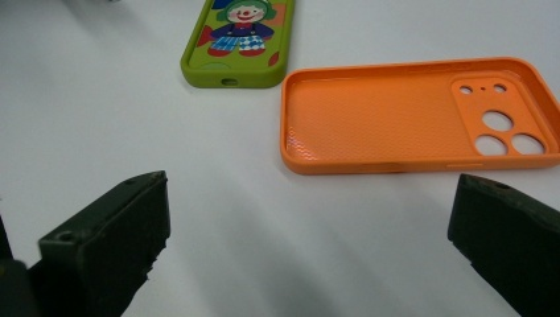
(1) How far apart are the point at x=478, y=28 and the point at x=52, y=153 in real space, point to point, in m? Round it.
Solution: 0.31 metres
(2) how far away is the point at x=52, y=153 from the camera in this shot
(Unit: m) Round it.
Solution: 0.19 metres
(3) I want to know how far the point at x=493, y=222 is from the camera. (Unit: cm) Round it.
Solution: 7 centimetres
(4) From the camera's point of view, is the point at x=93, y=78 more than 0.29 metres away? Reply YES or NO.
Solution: NO
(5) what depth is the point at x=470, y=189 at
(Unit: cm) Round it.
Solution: 8 centimetres
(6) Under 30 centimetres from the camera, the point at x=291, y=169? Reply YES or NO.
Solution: YES
